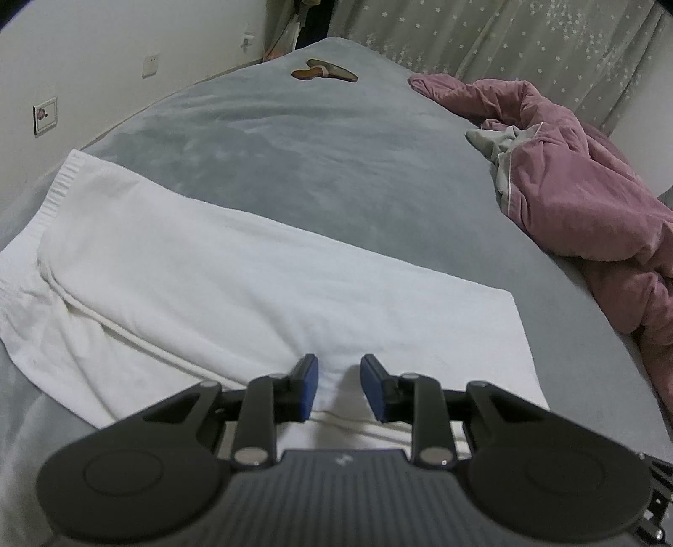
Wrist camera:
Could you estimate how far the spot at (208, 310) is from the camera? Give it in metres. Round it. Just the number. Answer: 0.15
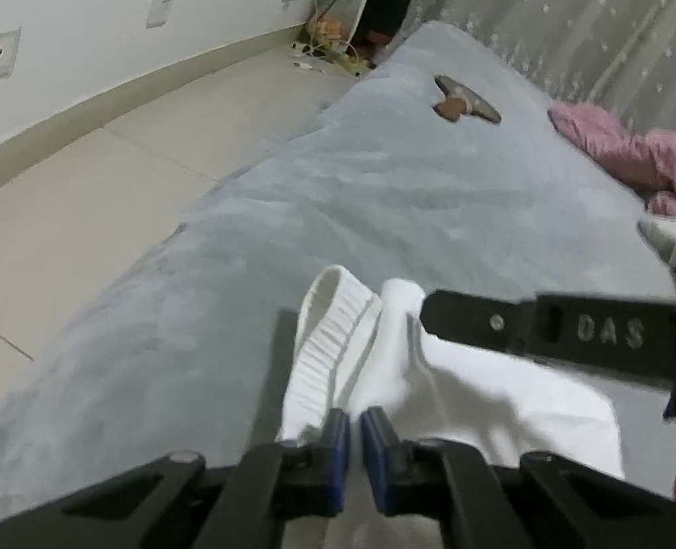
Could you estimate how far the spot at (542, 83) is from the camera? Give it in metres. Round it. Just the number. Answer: 2.09
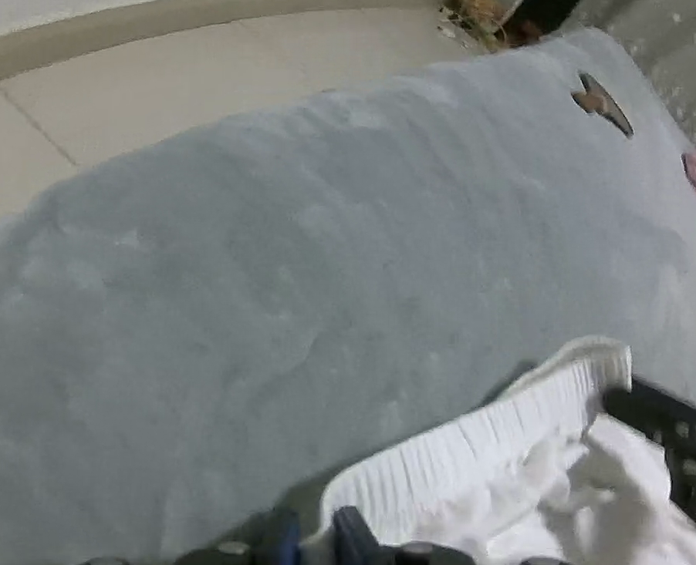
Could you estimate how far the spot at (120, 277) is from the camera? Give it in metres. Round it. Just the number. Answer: 0.16
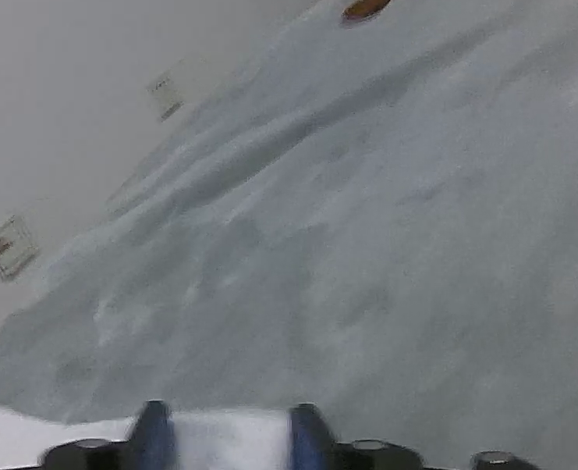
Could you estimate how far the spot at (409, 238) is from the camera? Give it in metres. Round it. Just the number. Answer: 0.24
